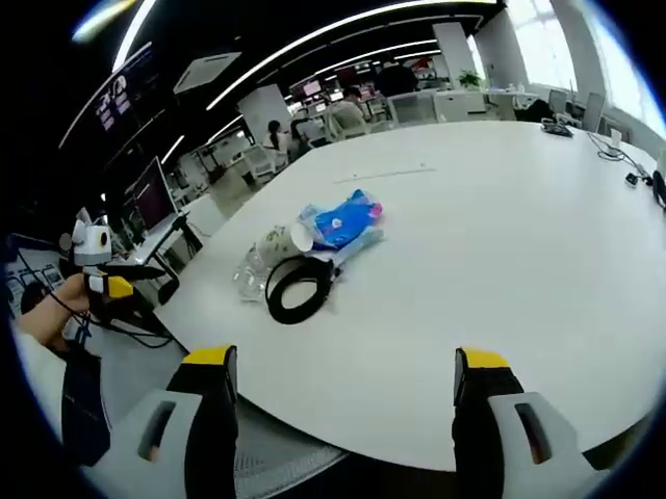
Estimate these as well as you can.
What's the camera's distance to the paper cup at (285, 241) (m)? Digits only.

0.331

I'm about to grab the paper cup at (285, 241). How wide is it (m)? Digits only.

0.055

